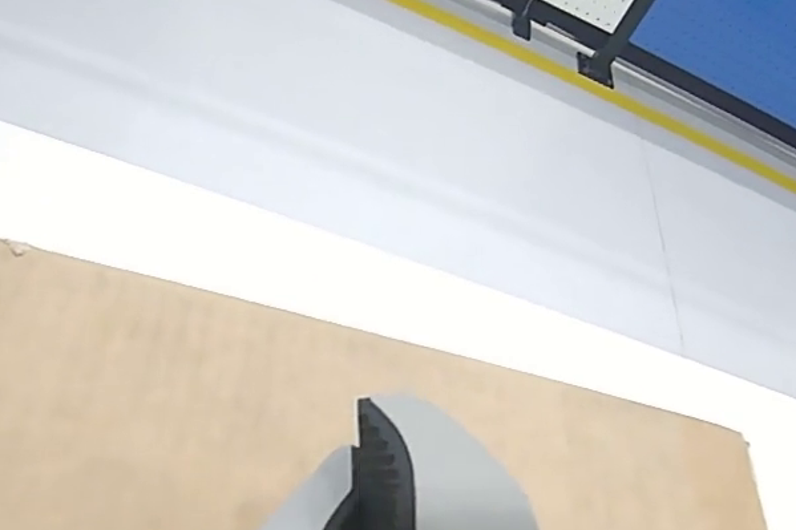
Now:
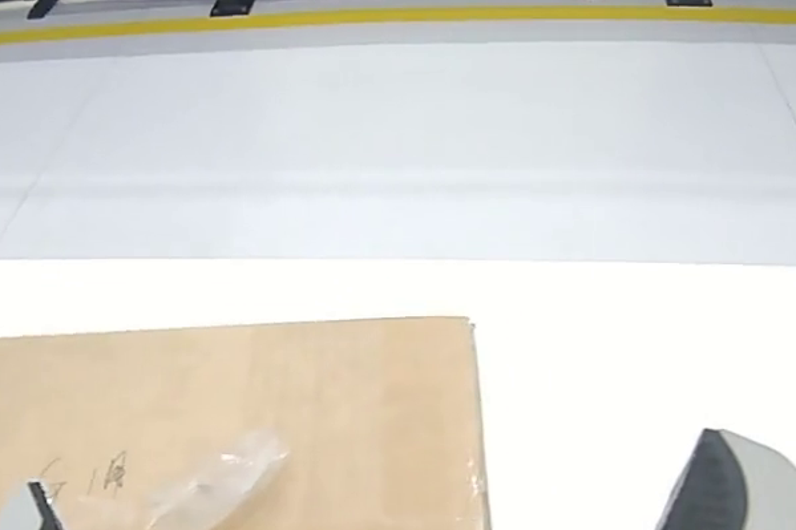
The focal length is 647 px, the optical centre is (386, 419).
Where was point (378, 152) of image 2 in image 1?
[299, 107]
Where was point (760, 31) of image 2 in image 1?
[647, 125]
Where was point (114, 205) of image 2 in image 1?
out of view
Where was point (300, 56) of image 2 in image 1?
out of view
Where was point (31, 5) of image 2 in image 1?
out of view
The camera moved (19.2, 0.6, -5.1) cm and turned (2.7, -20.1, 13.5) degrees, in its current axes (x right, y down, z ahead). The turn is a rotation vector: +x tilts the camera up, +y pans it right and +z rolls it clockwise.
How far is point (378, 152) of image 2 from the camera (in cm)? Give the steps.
Same point in image 1: (299, 107)
Lens distortion: too large to triangulate
Estimated depth ≈ 162.5 cm
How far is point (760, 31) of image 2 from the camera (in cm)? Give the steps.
Same point in image 1: (647, 125)
Lens distortion: too large to triangulate
Estimated depth ≈ 183.9 cm
